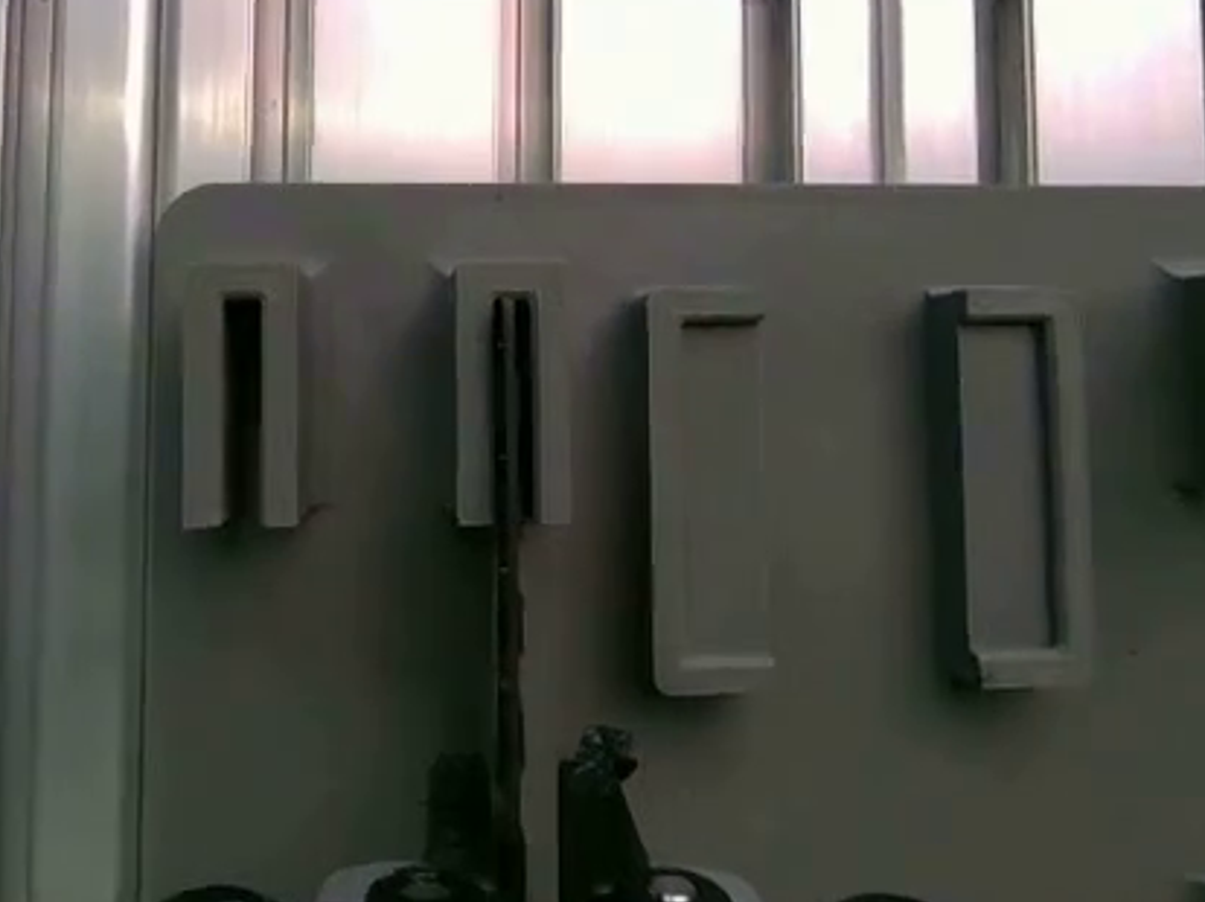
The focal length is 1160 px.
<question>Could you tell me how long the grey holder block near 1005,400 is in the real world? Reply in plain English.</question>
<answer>The longest measurement of the grey holder block near 1005,400 is around 2.3 inches.</answer>
